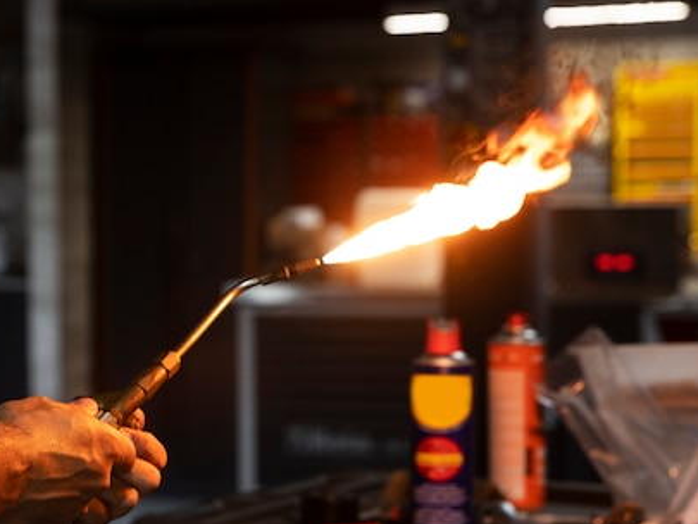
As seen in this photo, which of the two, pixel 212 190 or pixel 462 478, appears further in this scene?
pixel 212 190

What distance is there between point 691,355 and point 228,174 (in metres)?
6.86

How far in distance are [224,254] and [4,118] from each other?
150 centimetres

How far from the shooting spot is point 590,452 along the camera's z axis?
2156 millimetres

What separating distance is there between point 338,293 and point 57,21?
9.38 ft

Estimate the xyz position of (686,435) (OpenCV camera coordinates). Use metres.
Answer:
(0.44, 0.23, 2.14)

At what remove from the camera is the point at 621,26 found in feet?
29.3

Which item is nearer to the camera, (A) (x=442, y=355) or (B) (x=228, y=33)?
(A) (x=442, y=355)

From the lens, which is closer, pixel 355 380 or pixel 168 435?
pixel 355 380

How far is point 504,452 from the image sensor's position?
2.30 metres

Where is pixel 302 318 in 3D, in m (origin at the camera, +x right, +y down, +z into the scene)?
(-0.20, 0.24, 6.92)

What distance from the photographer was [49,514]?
1.34 m

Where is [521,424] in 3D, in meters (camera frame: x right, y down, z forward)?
(0.24, 0.23, 2.28)

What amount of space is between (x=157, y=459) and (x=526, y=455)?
3.22 ft

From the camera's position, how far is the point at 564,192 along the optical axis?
998 cm

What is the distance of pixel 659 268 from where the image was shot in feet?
21.9

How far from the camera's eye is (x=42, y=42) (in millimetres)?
8935

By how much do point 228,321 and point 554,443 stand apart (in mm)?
3328

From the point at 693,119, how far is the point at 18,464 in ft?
29.4

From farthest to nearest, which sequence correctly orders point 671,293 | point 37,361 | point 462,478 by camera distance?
point 37,361, point 671,293, point 462,478

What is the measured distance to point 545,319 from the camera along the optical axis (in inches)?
182

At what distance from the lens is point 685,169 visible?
993cm

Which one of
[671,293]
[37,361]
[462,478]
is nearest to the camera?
[462,478]
